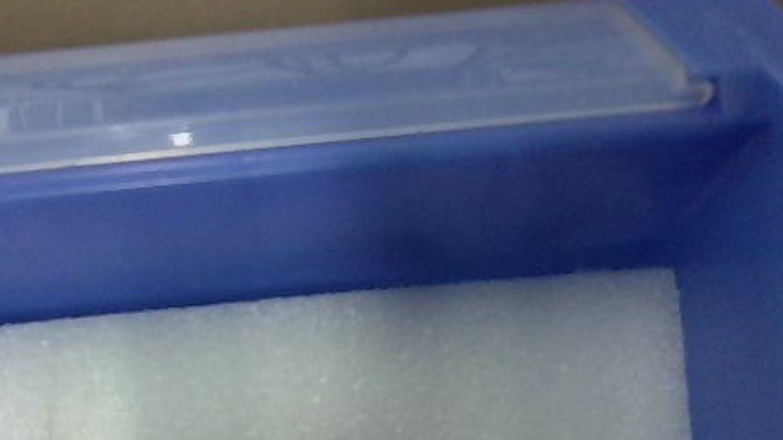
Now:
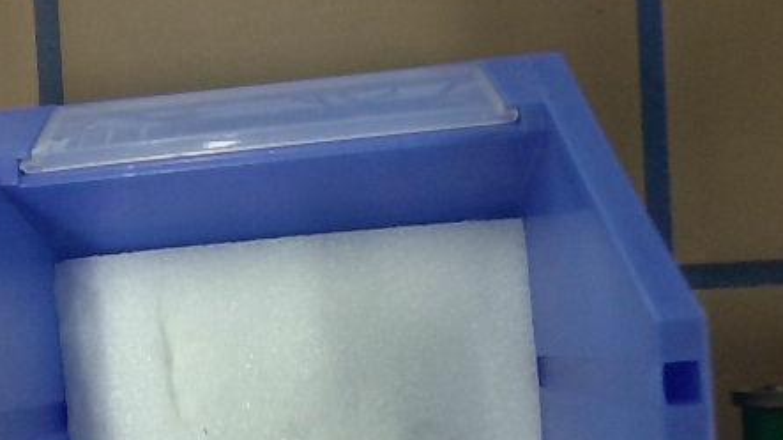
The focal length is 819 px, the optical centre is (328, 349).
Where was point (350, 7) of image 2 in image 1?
out of view
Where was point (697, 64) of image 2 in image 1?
out of view
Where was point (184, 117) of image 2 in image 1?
[84, 89]
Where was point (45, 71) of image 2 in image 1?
out of view
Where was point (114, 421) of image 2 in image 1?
out of view
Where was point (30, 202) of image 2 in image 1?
out of view
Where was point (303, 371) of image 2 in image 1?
out of view
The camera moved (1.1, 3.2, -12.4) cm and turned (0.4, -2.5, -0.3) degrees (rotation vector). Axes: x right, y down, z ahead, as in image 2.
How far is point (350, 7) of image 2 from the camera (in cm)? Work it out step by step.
Same point in image 1: out of view, so can't triangulate
Depth by eye ≈ 32.5 cm
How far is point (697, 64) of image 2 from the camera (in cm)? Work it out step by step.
Same point in image 1: out of view, so can't triangulate
Depth by eye ≈ 32.3 cm
